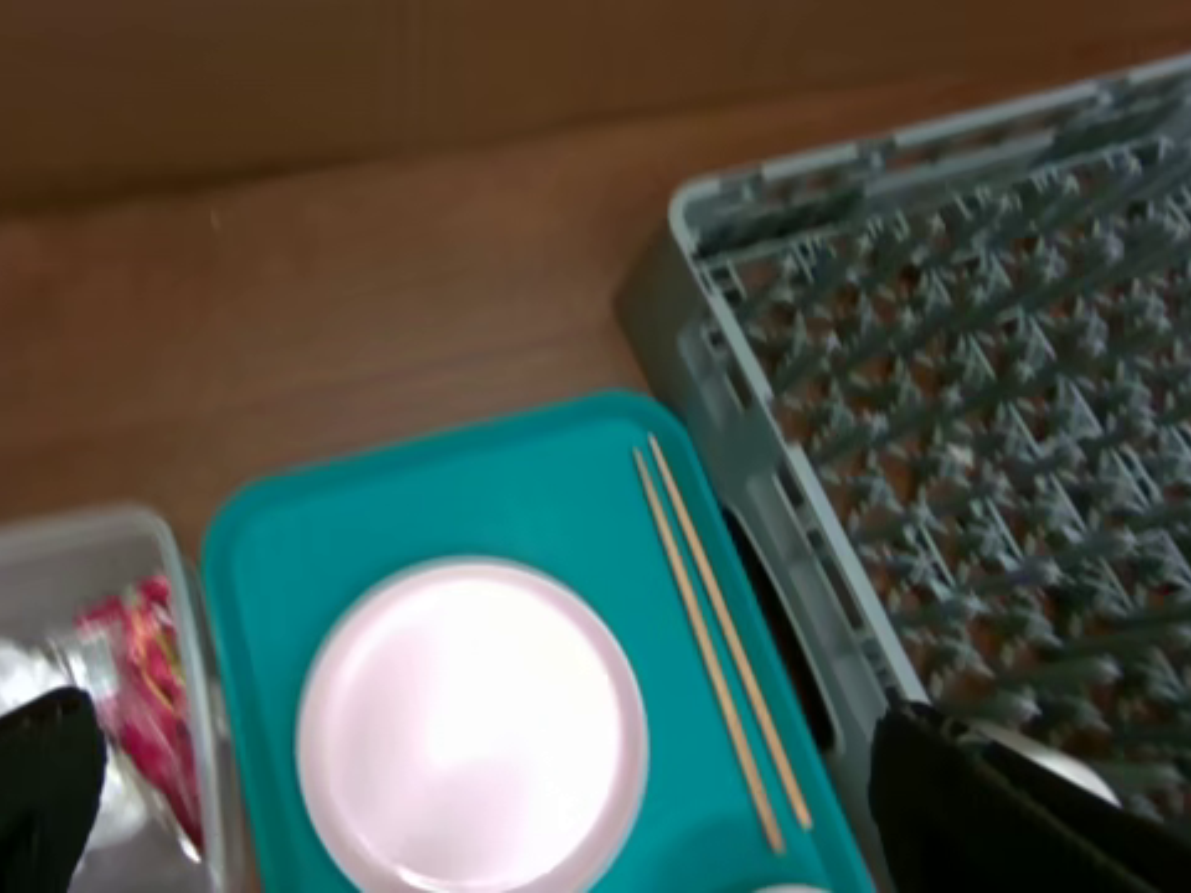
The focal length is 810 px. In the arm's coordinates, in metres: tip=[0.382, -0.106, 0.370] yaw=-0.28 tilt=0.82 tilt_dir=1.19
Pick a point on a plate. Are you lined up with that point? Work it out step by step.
Plate: pixel (470, 723)
Spot straight below the gripper: (407, 748)
Offset right in the image ≈ 0.034 m
Offset up in the image ≈ 0.014 m
Image right, in the arm's axes = (cos(yaw), sin(yaw)) = (cos(-0.28), sin(-0.28)) = (0.961, -0.276)
Image up, in the arm's axes = (-sin(yaw), cos(yaw)) = (0.276, 0.961)
Move = offset right × image right + offset up × image up = 0.034 × (0.961, -0.276) + 0.014 × (0.276, 0.961) = (0.037, 0.004) m
Target = tip + move = (0.382, -0.106) + (0.037, 0.004) = (0.419, -0.102) m
Length of the move = √(0.037² + 0.004²) = 0.037 m
Lined up (within 0.02 m)? 0.037 ≥ 0.02, so no
